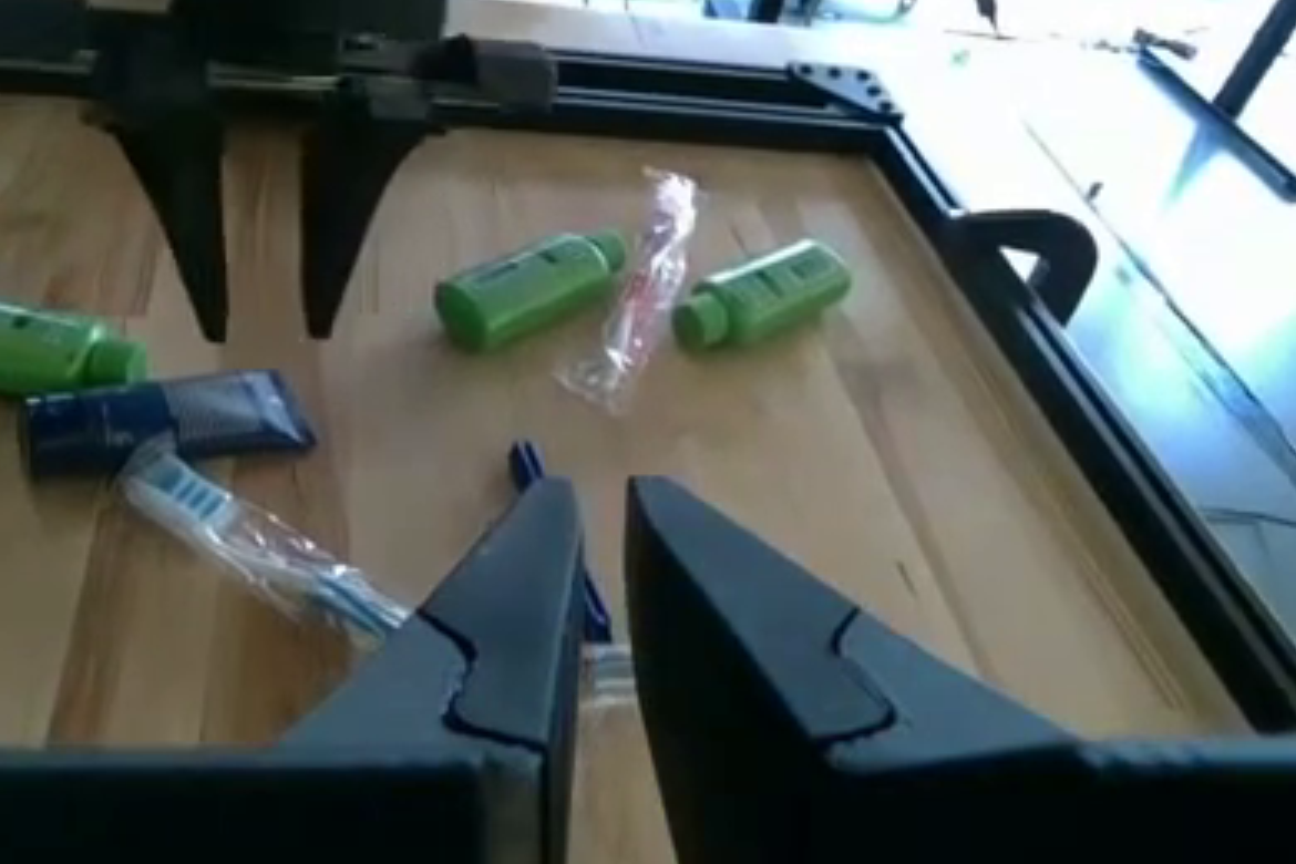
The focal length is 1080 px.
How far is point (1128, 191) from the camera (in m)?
2.60
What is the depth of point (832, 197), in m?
0.63
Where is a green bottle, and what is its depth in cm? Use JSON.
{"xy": [516, 294], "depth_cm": 47.5}
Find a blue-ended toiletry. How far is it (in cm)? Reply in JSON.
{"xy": [230, 413], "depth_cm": 40.7}
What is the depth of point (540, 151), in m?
0.62
